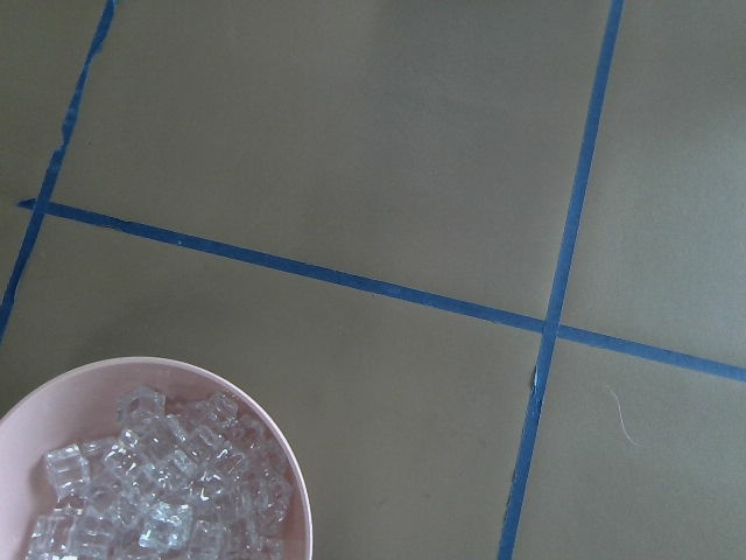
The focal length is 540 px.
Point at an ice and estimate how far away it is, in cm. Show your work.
Position in the image: (68, 473)
Opposite edges: (60, 449), (75, 493)
Size in pixels = √((75 − 60)² + (493 − 449)²) = 46 px
Physical size ≈ 3.0 cm
Depth = focal length × physical size / size in pixels = 540 × 3.0 / 46 = 35.2 cm
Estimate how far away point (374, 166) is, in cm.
42.1
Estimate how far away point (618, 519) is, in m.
0.39
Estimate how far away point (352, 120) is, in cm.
42.6
